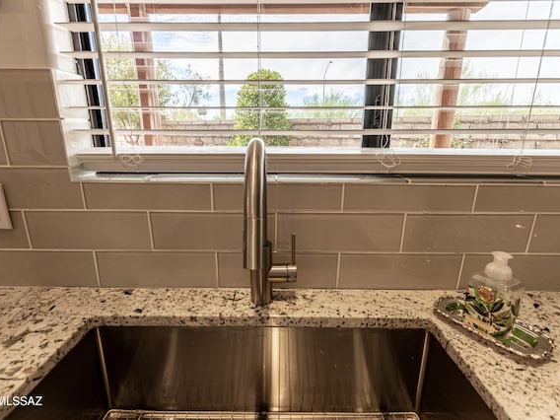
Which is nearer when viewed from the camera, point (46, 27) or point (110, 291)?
point (46, 27)

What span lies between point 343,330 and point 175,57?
0.71 m

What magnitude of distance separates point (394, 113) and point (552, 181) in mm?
395

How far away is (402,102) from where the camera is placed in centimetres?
76

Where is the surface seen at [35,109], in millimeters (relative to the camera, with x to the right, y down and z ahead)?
(-529, -217, 687)

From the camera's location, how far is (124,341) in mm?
733

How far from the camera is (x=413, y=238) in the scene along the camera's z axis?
31.1 inches

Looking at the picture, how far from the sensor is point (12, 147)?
0.71m

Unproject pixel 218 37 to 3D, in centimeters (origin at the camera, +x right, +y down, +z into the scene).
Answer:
(-14, -39, 72)

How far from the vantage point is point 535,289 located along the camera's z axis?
33.0 inches

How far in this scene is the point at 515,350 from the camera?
24.0 inches

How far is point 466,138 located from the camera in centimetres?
80

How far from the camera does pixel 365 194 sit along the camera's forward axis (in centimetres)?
76

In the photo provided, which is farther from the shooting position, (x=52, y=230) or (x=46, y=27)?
(x=52, y=230)

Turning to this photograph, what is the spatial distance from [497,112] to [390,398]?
28.2 inches

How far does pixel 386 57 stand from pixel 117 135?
65 centimetres

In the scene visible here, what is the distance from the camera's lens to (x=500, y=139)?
790 mm

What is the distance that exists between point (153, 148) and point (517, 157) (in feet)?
2.84

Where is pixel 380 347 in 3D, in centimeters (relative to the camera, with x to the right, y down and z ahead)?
(23, 31, 74)

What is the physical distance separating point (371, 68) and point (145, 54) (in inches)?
20.6
